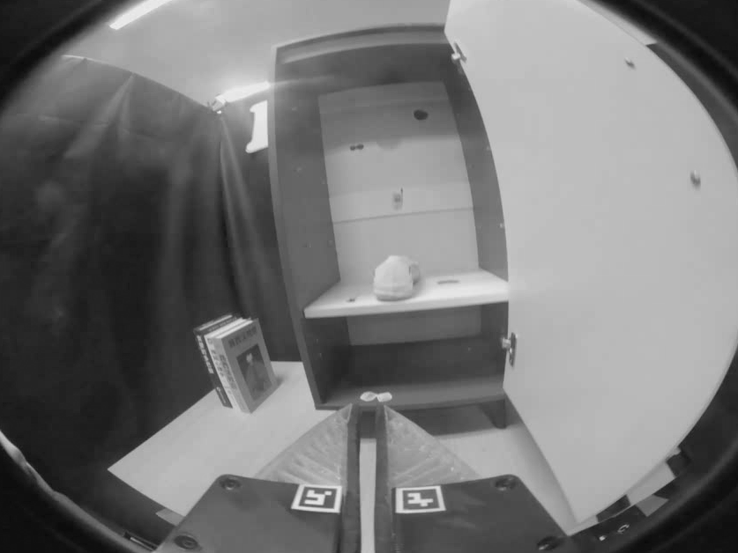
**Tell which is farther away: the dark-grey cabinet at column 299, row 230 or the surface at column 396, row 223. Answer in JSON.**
{"estimate": "surface at column 396, row 223"}

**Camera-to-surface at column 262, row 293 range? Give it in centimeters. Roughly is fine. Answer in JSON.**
{"estimate_cm": 95}

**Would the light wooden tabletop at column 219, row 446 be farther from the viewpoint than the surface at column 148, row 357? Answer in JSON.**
{"estimate": false}

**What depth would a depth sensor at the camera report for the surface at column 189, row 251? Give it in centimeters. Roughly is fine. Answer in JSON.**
{"estimate_cm": 81}

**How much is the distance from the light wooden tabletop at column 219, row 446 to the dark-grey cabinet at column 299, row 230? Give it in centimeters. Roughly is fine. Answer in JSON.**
{"estimate_cm": 54}

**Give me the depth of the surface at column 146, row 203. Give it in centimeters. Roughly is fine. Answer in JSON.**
{"estimate_cm": 65}

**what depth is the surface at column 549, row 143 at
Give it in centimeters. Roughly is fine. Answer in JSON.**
{"estimate_cm": 21}

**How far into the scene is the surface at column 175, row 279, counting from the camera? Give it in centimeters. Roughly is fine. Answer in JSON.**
{"estimate_cm": 75}

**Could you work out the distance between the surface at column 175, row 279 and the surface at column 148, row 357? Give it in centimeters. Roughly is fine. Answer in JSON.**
{"estimate_cm": 28}

